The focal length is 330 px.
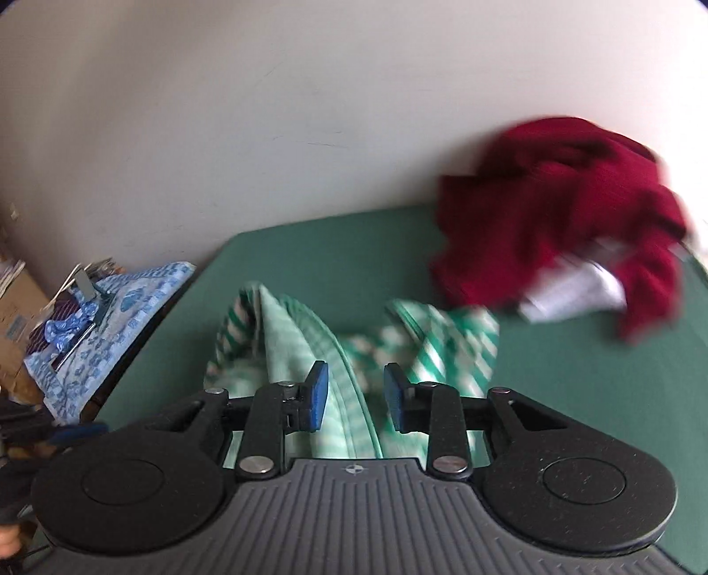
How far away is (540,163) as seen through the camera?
12.82 inches

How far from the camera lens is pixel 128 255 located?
72.6 centimetres

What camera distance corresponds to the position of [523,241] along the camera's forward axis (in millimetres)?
307

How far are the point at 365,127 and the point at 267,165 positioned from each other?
0.586 ft

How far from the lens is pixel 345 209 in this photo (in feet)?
1.80

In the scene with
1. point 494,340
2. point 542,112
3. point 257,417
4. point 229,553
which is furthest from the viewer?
point 542,112

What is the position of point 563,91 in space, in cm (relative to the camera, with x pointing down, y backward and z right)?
(-29.1, -32.6, 29.2)

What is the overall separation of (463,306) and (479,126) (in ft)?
1.00

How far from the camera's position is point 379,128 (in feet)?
1.47

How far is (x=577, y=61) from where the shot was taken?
0.28 meters

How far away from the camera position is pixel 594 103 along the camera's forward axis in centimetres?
31.4

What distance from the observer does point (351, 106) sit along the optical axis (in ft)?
1.40

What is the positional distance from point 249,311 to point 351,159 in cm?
30.9

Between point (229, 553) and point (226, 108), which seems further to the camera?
point (226, 108)

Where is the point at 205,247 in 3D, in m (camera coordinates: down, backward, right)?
(-0.109, -0.659, -0.333)

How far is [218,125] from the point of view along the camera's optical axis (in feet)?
1.53

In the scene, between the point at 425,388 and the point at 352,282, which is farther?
the point at 352,282

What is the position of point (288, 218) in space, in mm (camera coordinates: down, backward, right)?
(-144, -579, -125)

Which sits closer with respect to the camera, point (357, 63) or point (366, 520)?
point (366, 520)

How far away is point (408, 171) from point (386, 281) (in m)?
0.22

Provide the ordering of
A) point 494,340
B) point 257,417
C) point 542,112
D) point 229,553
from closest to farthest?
point 229,553
point 257,417
point 494,340
point 542,112

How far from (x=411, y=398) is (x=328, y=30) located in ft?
1.55

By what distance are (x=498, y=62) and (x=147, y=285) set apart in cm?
76.0
